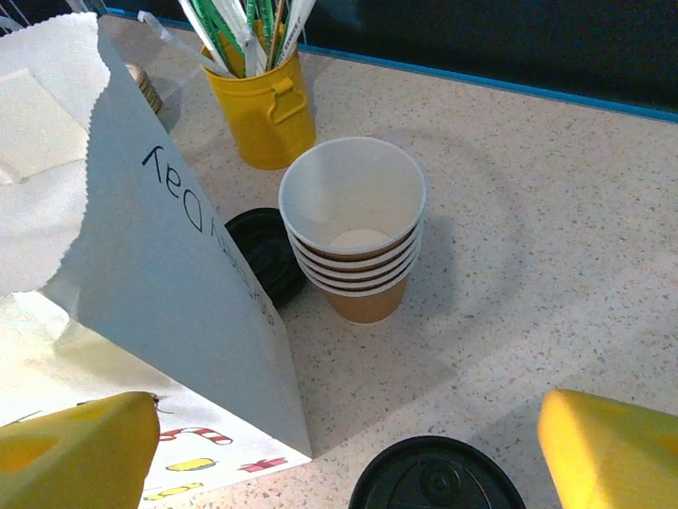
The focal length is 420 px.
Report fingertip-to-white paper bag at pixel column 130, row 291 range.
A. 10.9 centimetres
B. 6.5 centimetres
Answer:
B.
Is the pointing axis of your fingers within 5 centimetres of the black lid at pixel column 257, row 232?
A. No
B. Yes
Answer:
A.
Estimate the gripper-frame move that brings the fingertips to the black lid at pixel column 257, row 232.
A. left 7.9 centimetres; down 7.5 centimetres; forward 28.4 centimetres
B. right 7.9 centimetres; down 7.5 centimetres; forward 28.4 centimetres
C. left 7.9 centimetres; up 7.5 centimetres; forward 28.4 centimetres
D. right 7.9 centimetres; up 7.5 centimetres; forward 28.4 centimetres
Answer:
A.
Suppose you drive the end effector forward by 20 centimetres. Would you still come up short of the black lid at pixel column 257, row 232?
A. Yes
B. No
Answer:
A.
